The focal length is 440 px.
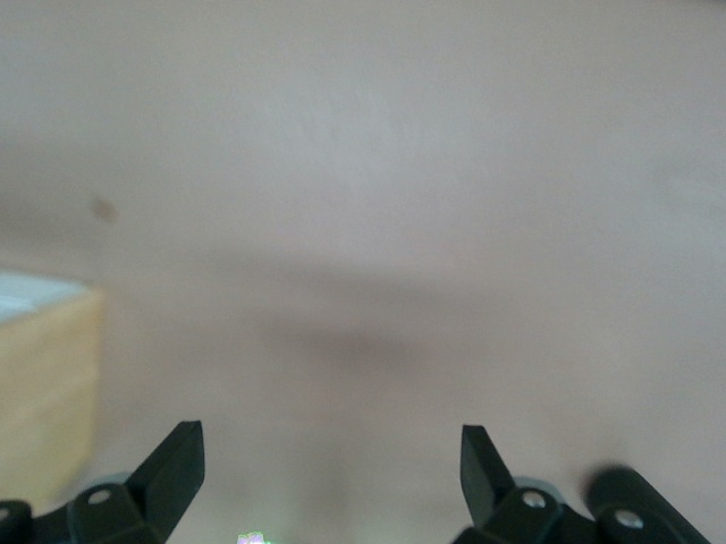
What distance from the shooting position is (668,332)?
62.0 cm

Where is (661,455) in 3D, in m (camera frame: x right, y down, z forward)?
(0.446, 0.274, 0.655)

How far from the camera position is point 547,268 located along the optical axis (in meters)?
0.596

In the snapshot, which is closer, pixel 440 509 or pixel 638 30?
pixel 638 30

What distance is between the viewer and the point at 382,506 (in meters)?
0.656

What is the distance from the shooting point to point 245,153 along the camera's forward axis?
55.6 centimetres

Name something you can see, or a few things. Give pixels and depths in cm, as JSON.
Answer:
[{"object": "cabinet", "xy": [47, 385], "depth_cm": 49.5}]

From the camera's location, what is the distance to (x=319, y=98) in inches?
21.50

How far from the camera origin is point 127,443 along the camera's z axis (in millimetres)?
624

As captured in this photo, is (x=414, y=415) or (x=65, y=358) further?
(x=414, y=415)

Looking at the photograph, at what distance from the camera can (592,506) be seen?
2.137 feet

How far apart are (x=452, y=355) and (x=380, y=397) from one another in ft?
0.385

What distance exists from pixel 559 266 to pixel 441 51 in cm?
32.1

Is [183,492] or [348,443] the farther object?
[348,443]

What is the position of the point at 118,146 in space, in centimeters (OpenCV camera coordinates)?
(-31.2, -16.0, 54.9)

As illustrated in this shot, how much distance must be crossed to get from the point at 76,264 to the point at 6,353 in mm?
179

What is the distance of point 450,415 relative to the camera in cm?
63.1

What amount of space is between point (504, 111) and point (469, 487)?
0.520 m
